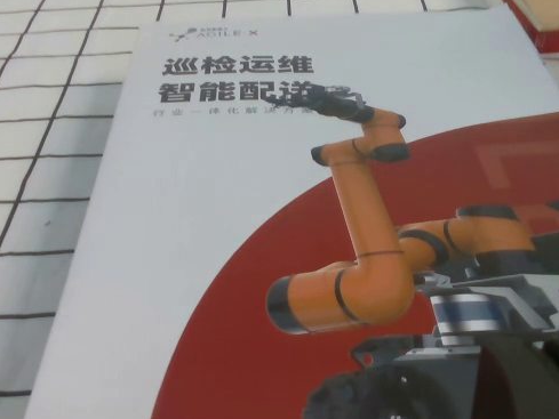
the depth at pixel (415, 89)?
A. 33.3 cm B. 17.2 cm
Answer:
A
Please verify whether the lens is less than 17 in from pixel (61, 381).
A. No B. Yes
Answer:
B
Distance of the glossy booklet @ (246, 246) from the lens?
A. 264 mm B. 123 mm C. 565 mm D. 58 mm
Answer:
A
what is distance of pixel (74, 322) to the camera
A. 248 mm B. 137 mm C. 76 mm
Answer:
A
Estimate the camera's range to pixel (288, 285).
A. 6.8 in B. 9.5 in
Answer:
B
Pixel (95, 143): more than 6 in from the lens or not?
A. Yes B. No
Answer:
A
